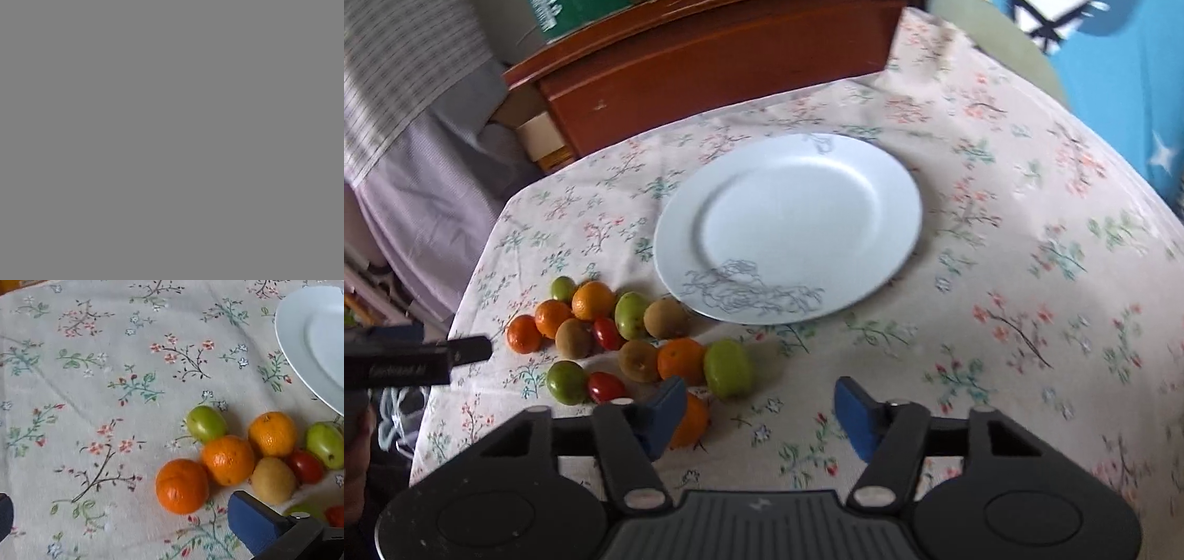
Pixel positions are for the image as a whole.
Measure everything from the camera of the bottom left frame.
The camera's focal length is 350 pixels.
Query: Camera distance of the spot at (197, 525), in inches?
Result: I'd say 8.0 inches.
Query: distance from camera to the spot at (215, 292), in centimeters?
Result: Approximately 34.2 centimeters.
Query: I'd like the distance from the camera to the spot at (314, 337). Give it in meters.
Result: I'd estimate 0.305 meters.
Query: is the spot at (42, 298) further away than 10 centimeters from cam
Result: Yes
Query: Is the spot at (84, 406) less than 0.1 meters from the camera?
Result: No
